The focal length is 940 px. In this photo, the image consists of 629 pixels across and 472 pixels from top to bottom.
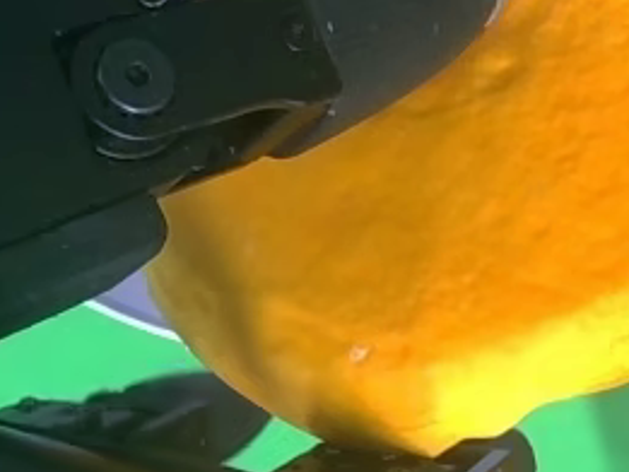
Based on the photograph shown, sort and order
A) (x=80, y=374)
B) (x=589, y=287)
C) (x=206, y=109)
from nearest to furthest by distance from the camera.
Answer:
(x=206, y=109)
(x=589, y=287)
(x=80, y=374)

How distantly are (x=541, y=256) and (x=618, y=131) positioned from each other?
0.02 meters

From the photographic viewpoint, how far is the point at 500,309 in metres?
0.12

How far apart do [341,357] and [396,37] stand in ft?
0.14

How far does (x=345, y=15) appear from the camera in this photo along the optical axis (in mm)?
92

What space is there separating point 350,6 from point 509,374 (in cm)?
5.4

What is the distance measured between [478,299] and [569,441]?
20.4 centimetres

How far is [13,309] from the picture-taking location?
0.08 m

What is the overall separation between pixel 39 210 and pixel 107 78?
0.01 metres

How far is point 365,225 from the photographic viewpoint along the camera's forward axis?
4.85 inches

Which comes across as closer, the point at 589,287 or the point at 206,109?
the point at 206,109

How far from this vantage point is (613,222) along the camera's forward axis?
4.74 inches

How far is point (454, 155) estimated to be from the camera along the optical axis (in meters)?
0.12

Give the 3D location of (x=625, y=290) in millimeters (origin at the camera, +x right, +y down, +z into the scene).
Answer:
(40, 7, 118)

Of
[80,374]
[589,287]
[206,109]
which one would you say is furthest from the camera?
[80,374]

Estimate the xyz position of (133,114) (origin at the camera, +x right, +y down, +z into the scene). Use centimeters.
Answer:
(-1.5, -1.0, 7.9)

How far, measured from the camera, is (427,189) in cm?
12.4

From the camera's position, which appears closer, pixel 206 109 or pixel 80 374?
pixel 206 109

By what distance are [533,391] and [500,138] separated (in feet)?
0.11

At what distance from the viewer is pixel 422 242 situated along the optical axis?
0.401ft

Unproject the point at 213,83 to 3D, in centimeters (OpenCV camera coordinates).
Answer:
(-0.9, -1.3, 8.3)

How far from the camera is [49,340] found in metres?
0.27

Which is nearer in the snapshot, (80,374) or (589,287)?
(589,287)
